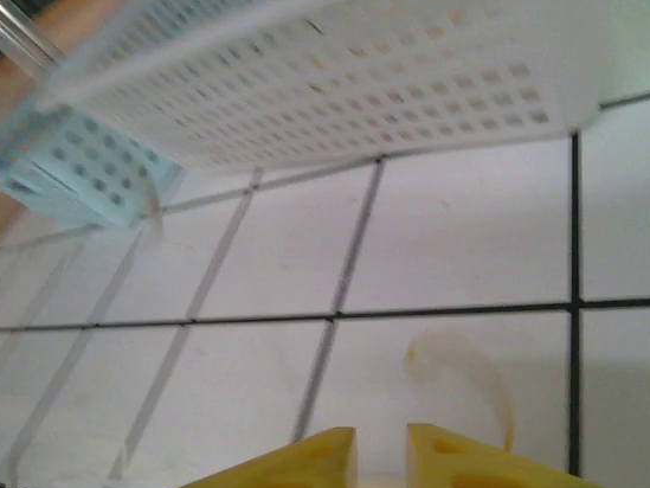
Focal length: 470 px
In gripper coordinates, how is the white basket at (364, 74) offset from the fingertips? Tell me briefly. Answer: That's 0.5 cm to the left, 6.3 cm up and 13.5 cm forward.
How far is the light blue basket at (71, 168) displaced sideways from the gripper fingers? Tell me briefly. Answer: About 21.3 cm to the left, I think.
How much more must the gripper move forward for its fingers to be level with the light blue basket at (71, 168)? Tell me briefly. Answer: 25.7 cm or so.
